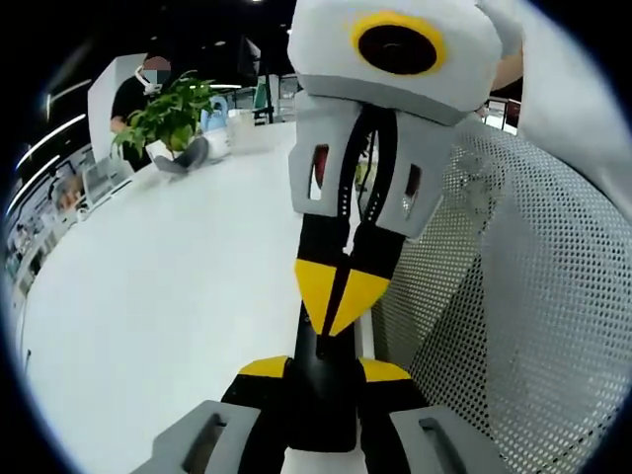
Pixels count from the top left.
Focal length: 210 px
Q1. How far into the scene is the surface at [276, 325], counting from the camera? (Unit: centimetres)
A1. 14.4

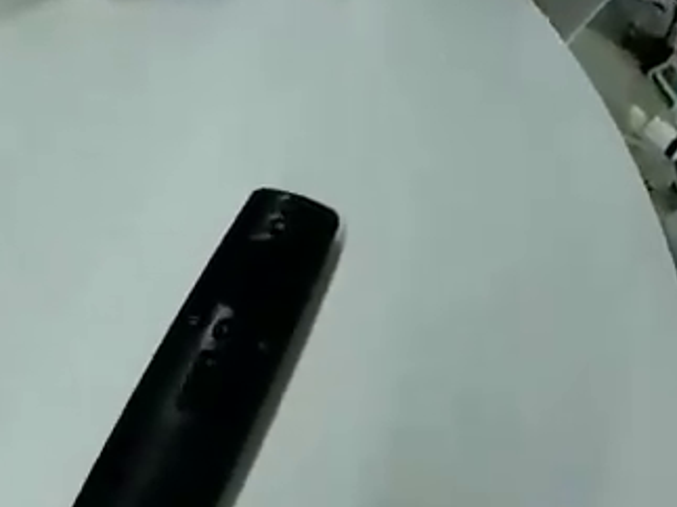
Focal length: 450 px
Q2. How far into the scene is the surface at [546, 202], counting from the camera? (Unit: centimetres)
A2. 23.5

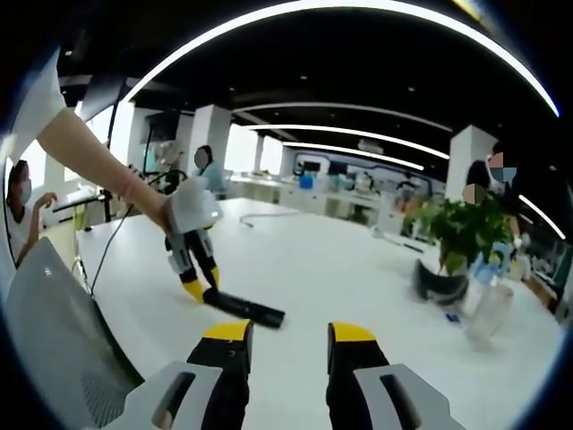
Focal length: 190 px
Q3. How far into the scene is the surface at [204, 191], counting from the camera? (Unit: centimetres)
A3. 25.3

